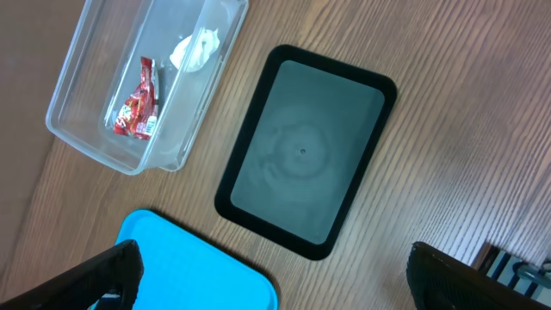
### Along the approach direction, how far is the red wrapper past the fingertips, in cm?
About 36.5cm

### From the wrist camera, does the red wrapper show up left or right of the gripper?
Left

